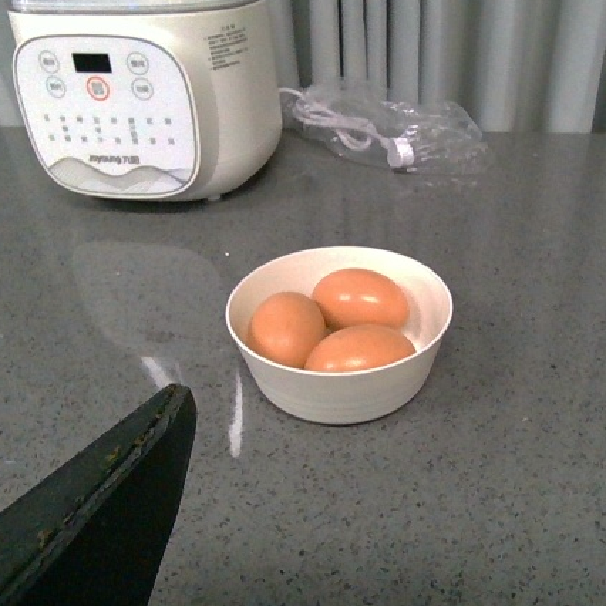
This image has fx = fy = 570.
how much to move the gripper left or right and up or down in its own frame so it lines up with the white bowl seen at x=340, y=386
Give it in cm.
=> 2.1 left; 10.6 down
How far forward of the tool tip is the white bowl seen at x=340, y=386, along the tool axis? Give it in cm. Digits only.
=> 12.4
